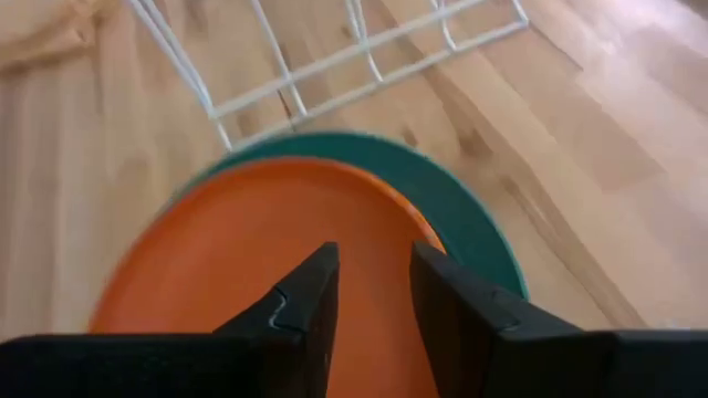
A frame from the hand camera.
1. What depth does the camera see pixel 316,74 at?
approx. 33.3 centimetres
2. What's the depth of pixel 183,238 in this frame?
approx. 22.5 centimetres
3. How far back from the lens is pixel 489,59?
approx. 30.4 centimetres
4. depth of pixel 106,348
approx. 3.4 centimetres
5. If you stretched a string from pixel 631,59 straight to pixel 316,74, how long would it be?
approx. 25.7 centimetres
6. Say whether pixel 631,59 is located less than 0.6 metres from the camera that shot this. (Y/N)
Y
